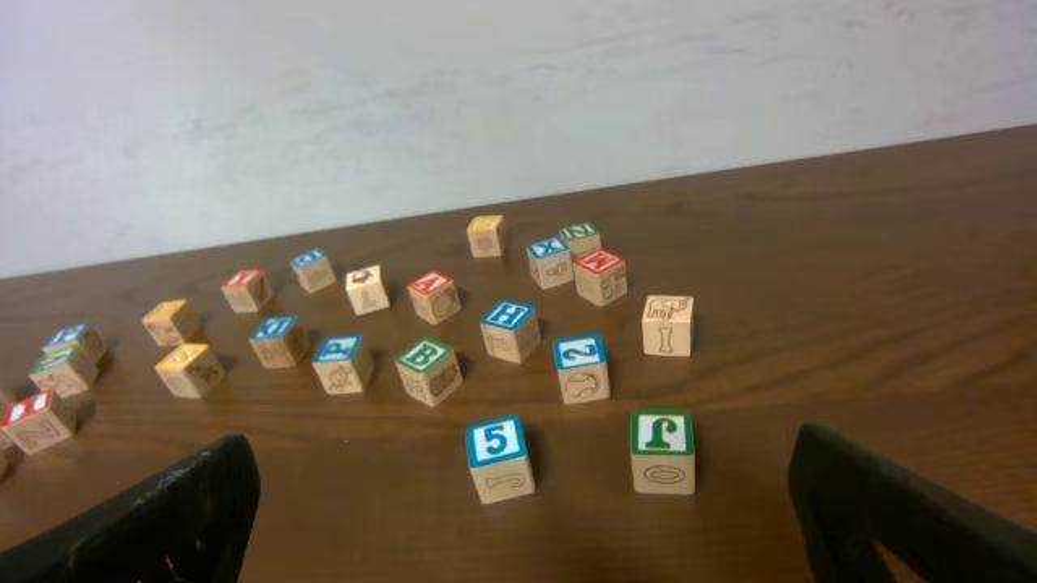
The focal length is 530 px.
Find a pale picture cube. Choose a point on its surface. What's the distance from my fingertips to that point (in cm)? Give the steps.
Where the fingertips would meet: pixel (513, 481), depth ≈ 9.5 cm
Pale picture cube: pixel (668, 329), depth ≈ 34.0 cm
Ahead = object depth - fingertip depth = 34.0 - 9.5 = 24.5 cm
Right of the fingertips ≈ 10.0 cm
Down from the fingertips ≈ -0.8 cm
Total distance = √(ahead² + right² + down²) = √(24.5² + 10.0² + (-0.8)²) = 26.5 cm
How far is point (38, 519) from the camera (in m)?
0.335
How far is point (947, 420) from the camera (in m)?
0.271
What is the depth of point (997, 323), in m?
0.320
